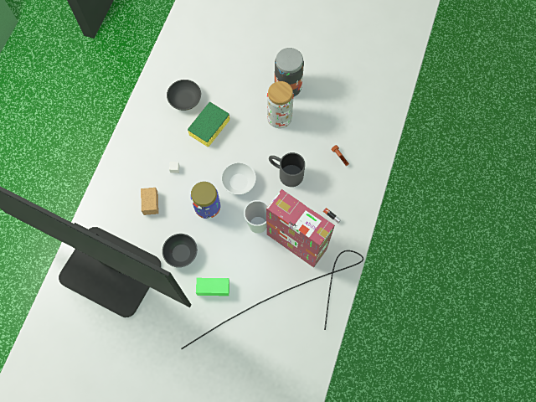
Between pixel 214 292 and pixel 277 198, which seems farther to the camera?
pixel 214 292

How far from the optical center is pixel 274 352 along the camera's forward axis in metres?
1.464

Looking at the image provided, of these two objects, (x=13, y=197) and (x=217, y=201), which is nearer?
(x=13, y=197)

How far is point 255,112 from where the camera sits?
1688 mm

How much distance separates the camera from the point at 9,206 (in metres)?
1.276

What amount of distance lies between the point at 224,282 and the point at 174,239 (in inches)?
6.93

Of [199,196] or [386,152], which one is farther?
[386,152]

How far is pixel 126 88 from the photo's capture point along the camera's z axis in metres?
2.624

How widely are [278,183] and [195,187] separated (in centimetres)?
23.6

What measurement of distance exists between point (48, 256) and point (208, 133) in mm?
1092

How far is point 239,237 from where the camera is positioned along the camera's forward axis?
5.130ft

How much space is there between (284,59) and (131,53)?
1.309 meters

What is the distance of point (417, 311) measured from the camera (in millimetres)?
2288

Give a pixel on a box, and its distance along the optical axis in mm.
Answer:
(298,228), 1357 mm

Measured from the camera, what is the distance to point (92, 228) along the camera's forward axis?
1.563 metres

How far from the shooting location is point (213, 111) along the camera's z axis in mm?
1649

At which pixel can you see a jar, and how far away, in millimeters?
(205, 199), 1491 millimeters

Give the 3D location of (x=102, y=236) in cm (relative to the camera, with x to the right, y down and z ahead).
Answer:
(-42.4, 9.1, 155.5)

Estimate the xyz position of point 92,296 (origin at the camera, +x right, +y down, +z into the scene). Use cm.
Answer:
(-43.5, 23.6, 150.2)
